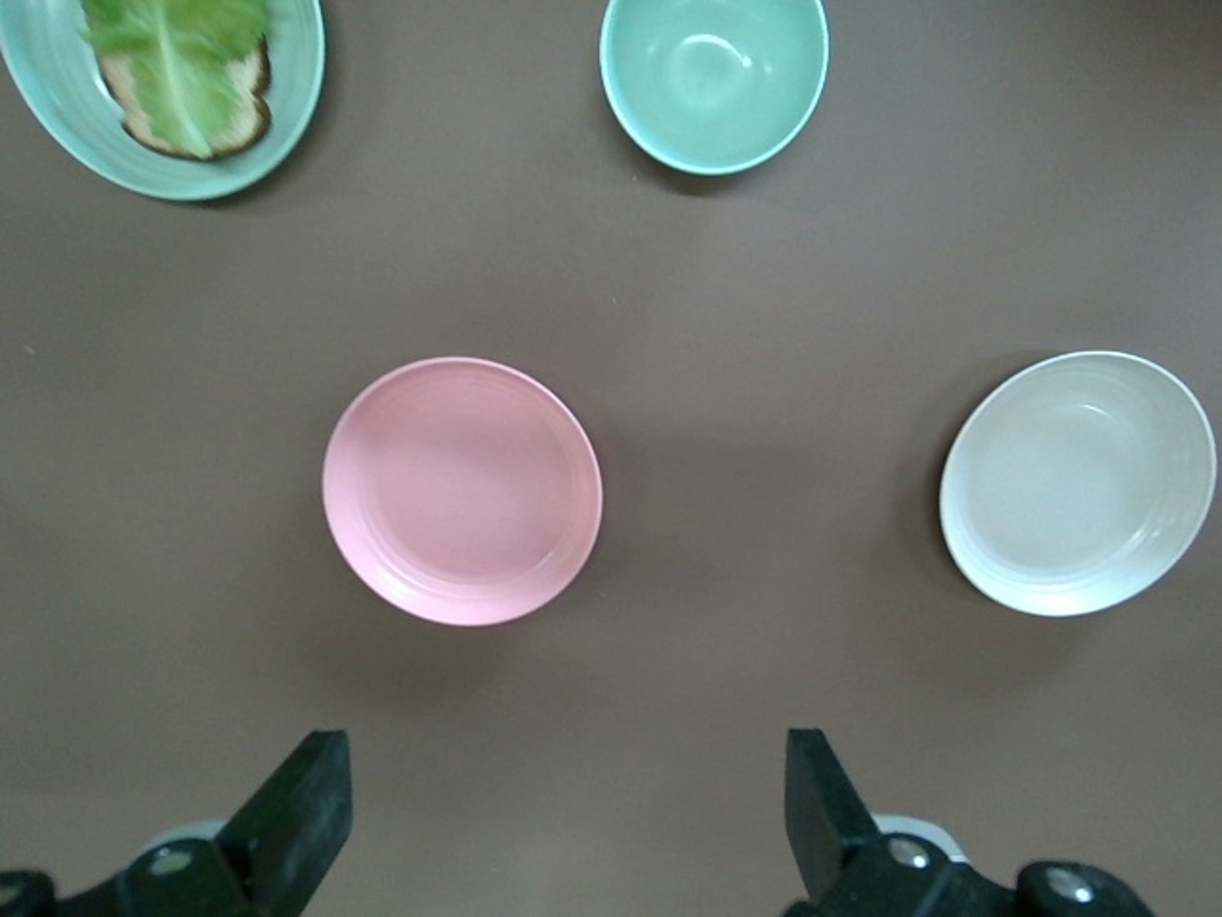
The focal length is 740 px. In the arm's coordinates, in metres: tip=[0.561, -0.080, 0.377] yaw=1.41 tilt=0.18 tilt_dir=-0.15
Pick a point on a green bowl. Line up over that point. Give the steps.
Green bowl: at (715, 77)
Going straight down, the gripper lands at: (600, 409)
Offset right in the picture ≈ 0.079 m
Offset up in the picture ≈ 0.216 m
Picture right, in the arm's axes = (cos(yaw), sin(yaw)) = (cos(1.41), sin(1.41)) = (0.160, 0.987)
Picture up, in the arm's axes = (-sin(yaw), cos(yaw)) = (-0.987, 0.160)
Move = offset right × picture right + offset up × picture up = 0.079 × (0.160, 0.987) + 0.216 × (-0.987, 0.160) = (-0.201, 0.113) m
Target = tip + move = (0.561, -0.080) + (-0.201, 0.113) = (0.360, 0.033) m
Length of the move = √((-0.201)² + 0.113²) = 0.231 m
Lined up already (within 0.02 m)? 0.231 ≥ 0.02, so no
